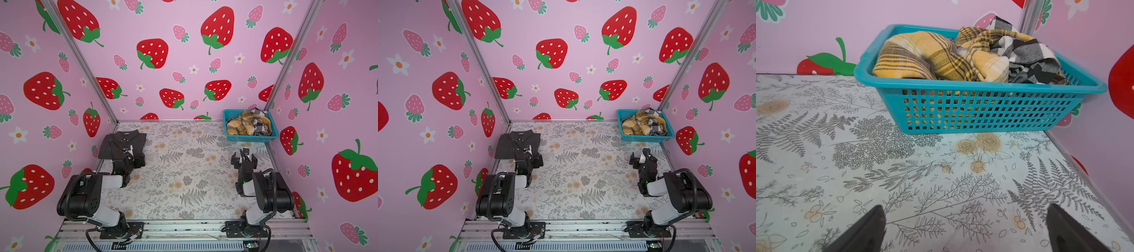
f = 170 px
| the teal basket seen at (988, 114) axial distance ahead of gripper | 0.175m |
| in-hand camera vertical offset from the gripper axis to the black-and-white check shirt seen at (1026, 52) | up by 0.060m |
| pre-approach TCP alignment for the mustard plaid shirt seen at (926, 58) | left by 0.053m and up by 0.054m |
